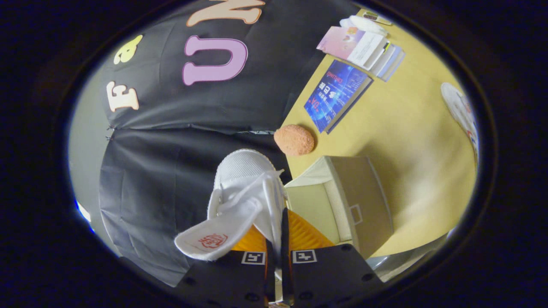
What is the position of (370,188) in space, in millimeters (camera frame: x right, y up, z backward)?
(191, -68, -240)

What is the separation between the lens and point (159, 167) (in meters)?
0.581

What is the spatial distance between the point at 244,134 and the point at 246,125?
0.063 meters

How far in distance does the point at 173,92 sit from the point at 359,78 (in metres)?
0.806

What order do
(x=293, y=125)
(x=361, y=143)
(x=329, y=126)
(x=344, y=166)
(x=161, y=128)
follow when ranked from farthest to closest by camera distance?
(x=161, y=128)
(x=293, y=125)
(x=329, y=126)
(x=361, y=143)
(x=344, y=166)

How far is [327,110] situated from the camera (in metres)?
0.407

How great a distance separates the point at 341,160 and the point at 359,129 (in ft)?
0.564

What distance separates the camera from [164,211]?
0.491 meters

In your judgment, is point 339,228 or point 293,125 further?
point 293,125

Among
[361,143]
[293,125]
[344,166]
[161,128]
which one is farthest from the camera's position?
[161,128]

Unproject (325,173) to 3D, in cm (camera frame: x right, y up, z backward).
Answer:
(11.7, -3.8, -32.6)

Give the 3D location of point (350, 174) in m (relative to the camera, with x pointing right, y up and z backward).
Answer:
(0.137, -0.033, -0.235)

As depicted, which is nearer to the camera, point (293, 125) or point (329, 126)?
point (329, 126)

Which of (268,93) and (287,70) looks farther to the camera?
(268,93)

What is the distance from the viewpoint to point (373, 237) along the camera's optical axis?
0.573 feet

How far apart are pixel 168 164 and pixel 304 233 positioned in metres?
0.809

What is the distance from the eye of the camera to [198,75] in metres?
0.465

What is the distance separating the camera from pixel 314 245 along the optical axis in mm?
77

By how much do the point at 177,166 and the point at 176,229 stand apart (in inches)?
15.27

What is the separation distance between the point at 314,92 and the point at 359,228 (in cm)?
50.8

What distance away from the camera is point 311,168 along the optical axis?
277 mm

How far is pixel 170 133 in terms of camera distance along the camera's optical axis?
2.206 ft

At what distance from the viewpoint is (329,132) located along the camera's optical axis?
450 millimetres
